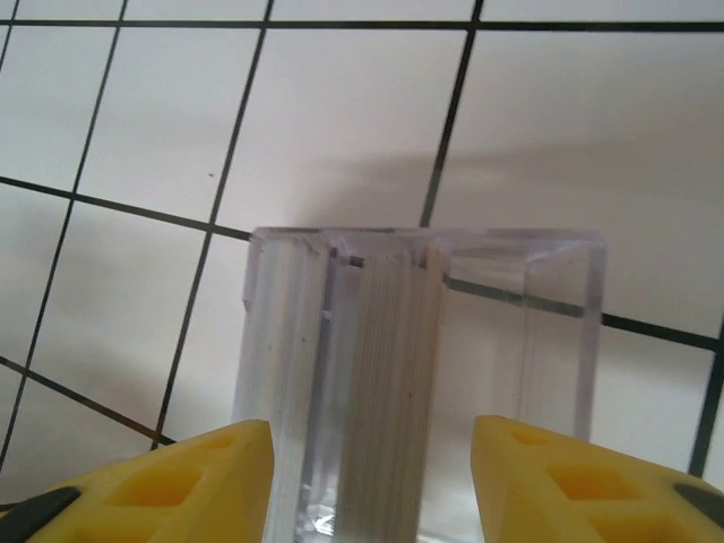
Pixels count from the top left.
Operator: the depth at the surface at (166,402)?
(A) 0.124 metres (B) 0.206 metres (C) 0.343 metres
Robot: B
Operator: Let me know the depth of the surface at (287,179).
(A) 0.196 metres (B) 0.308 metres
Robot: A
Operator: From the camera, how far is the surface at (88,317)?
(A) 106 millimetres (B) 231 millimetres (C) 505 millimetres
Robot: B
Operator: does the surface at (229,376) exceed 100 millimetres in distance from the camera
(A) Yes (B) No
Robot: A
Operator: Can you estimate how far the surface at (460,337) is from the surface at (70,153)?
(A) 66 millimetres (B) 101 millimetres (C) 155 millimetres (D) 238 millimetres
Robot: D
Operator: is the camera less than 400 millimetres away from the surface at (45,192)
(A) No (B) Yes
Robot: B
